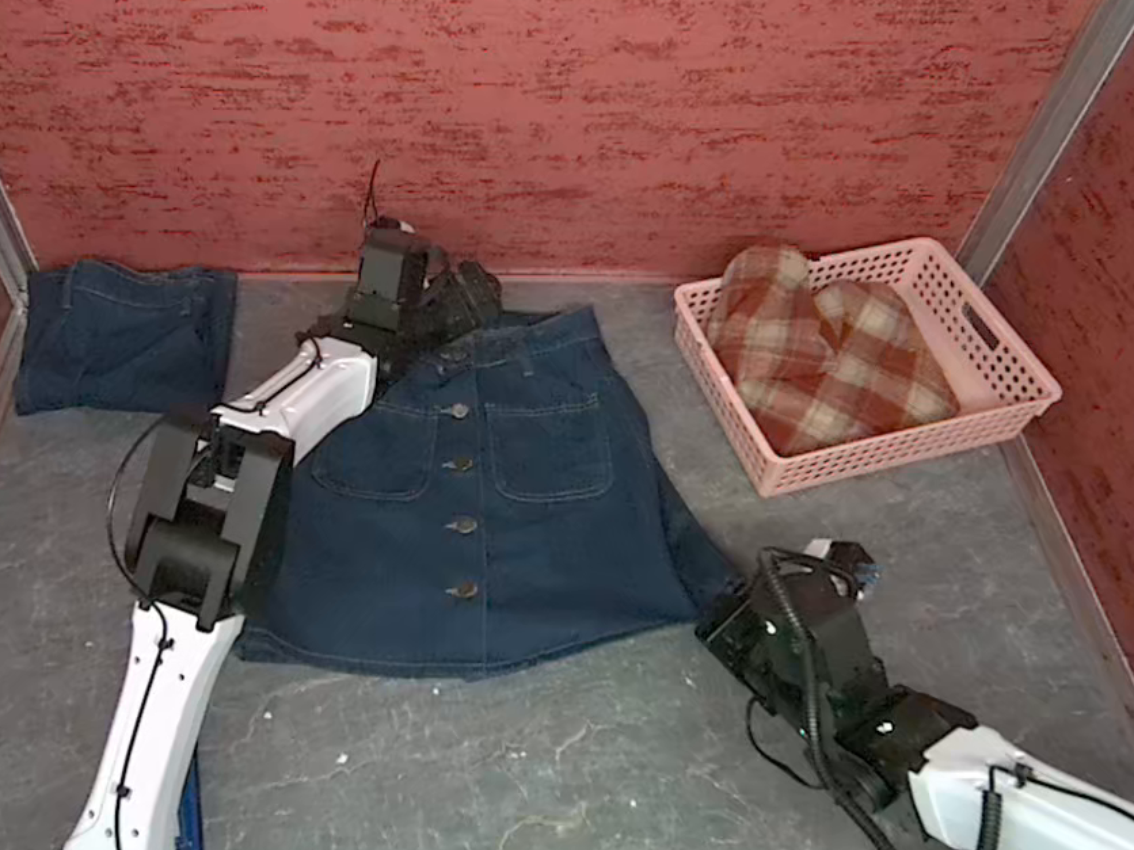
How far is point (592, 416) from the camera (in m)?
1.097
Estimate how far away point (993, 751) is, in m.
0.592
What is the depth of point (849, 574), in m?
0.774
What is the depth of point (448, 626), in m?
0.917
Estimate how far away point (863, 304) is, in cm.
116.0
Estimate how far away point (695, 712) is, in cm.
89.9
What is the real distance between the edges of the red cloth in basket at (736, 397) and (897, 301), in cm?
24.9
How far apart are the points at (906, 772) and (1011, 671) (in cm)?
40.3
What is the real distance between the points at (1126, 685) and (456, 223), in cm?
85.7
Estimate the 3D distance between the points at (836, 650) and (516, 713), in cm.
32.8
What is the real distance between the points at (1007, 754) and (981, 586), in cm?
44.4
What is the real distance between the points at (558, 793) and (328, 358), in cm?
42.2
